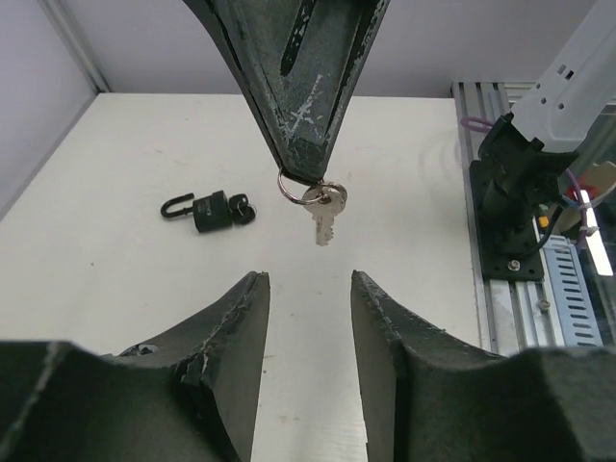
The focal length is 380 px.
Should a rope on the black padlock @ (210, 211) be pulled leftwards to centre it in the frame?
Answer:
no
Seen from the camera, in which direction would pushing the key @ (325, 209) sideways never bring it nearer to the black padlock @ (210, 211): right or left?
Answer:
right
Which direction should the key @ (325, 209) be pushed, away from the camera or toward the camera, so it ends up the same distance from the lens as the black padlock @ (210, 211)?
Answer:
away from the camera
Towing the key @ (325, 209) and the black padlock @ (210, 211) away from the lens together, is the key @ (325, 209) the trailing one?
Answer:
yes
